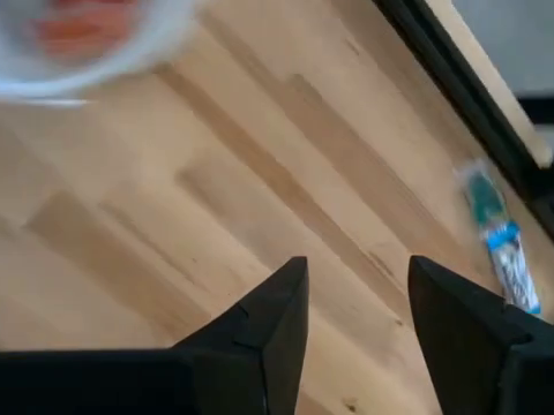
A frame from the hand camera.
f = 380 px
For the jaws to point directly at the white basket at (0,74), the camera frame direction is up.
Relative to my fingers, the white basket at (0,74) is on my left.
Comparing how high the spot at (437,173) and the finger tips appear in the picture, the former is higher.
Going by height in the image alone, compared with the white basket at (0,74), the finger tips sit lower.
